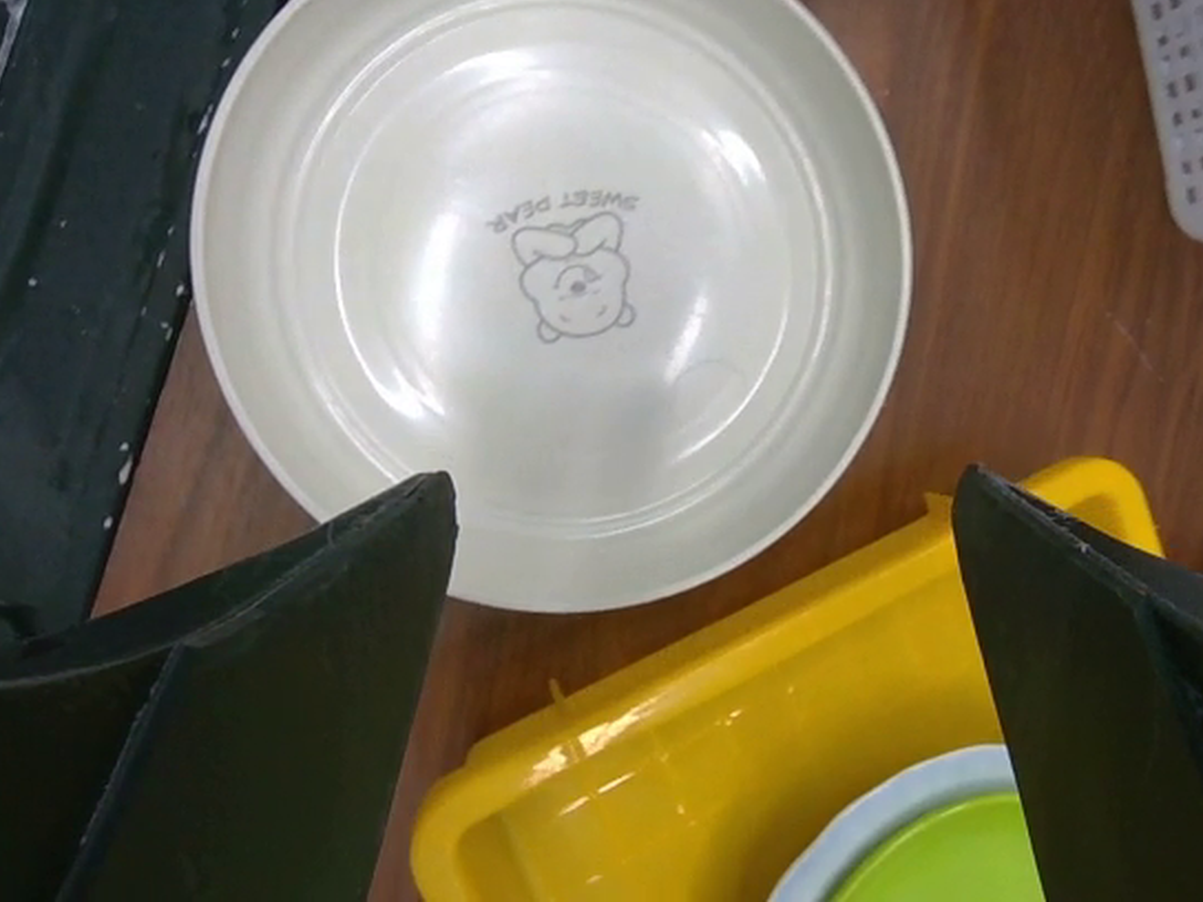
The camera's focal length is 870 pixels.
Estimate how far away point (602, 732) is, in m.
0.24
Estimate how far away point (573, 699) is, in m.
0.27
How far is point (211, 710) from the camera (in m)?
0.08
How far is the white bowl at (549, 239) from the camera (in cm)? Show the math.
Physical span ≈ 19.6 cm
Edges: (237, 77), (869, 424)
Span in the image = √((869 − 237)² + (424 − 77)²) = 721 px
Depth = focal length × physical span / span in the image = 870 × 19.6 / 721 = 23.7 cm
